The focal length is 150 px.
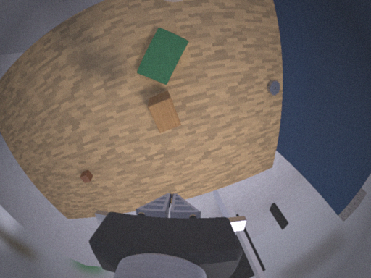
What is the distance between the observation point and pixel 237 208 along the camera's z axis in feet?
6.820

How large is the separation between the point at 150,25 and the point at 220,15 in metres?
0.178

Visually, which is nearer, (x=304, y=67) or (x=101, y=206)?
(x=304, y=67)

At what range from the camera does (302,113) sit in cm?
45.3

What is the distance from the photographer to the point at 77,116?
329 millimetres

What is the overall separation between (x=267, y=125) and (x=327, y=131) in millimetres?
238

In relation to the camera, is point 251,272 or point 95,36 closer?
point 95,36

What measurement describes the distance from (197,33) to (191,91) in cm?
15.2

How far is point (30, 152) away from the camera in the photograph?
0.331m

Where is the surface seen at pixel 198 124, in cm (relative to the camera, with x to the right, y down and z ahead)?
(3.6, -4.2, 41.8)

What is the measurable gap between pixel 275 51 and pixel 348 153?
0.404 metres

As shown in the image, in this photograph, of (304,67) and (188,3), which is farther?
(304,67)

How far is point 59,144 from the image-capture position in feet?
1.155

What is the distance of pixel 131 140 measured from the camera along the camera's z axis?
1.314 feet

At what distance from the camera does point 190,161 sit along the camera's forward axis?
481 millimetres

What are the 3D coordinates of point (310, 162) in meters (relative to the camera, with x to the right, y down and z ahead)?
(0.521, 0.098, 0.458)

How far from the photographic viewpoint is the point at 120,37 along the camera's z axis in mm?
264

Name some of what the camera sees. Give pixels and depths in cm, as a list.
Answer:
- gear (273, 87): 38.5 cm
- sponge (162, 56): 27.8 cm
- cube (86, 176): 39.6 cm
- block (163, 112): 29.8 cm
